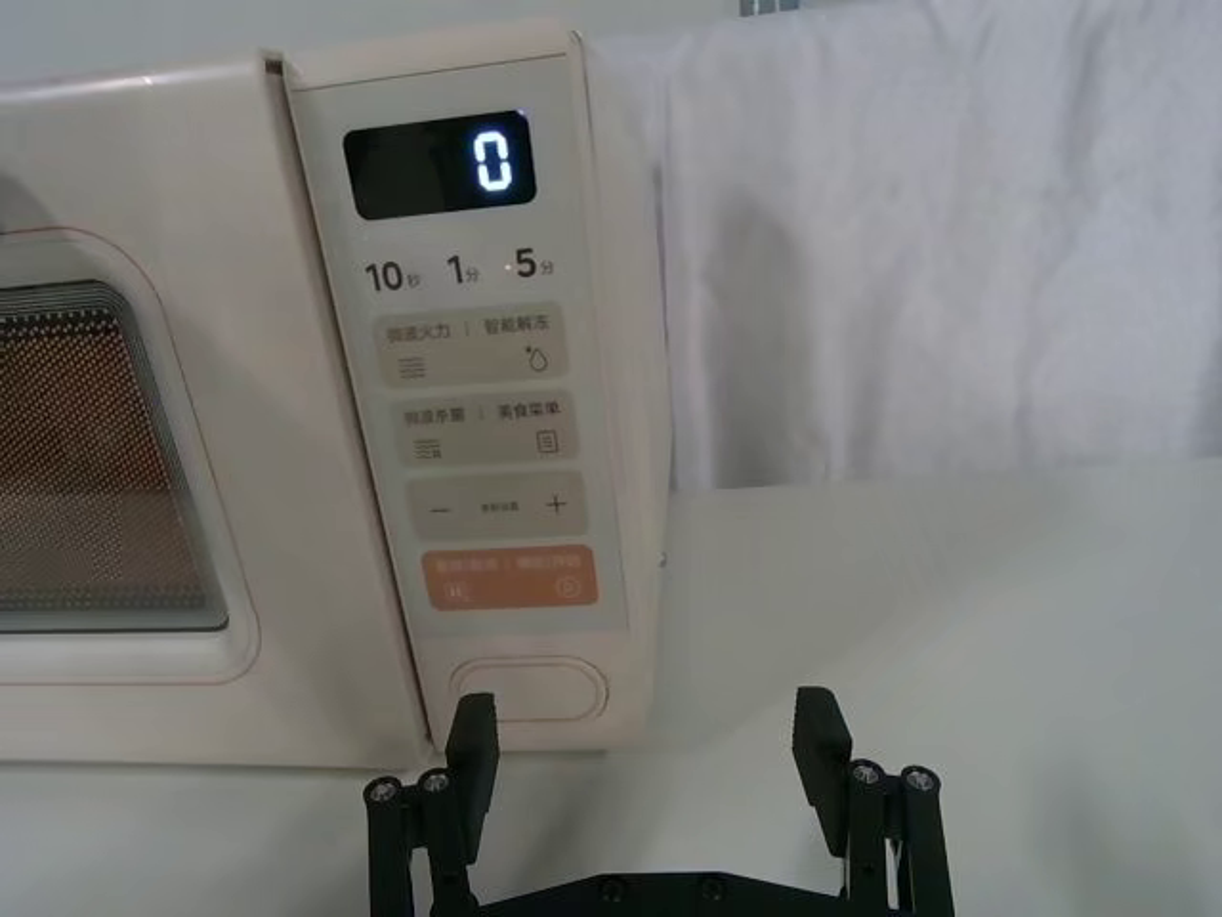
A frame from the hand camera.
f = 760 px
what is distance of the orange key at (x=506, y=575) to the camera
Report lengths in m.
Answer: 0.252 metres.
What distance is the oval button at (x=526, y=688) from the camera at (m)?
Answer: 0.269 metres.
